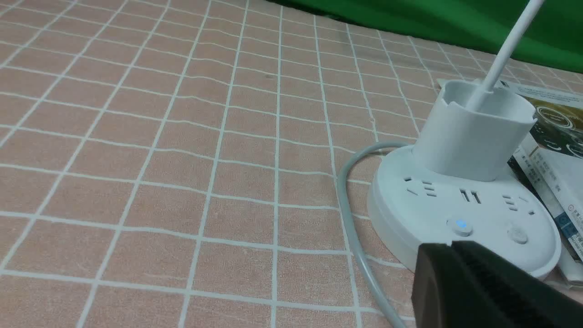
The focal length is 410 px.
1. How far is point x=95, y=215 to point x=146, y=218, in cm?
Around 3.1cm
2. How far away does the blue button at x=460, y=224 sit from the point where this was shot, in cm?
Around 27.1cm
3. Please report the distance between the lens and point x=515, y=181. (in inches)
Around 13.1in
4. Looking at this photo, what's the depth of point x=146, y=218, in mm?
Around 271mm
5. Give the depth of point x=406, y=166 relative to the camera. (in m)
Around 0.317m
